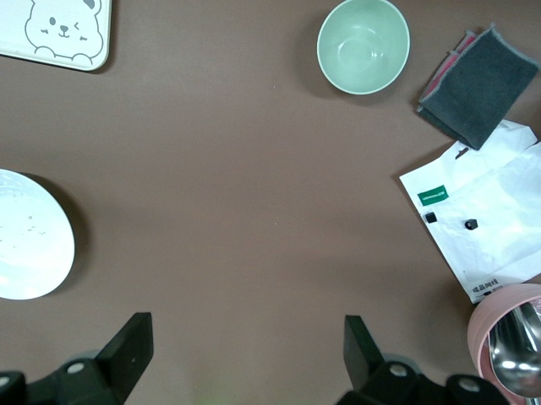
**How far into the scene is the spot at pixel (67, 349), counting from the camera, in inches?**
Around 24.0 inches

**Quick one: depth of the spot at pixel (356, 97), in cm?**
Around 48.8 centimetres

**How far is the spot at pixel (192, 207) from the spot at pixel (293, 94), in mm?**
Around 241 millimetres

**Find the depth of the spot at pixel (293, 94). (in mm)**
Around 490 millimetres

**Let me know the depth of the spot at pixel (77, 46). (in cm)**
Around 48.3 centimetres

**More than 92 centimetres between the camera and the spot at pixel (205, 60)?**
No

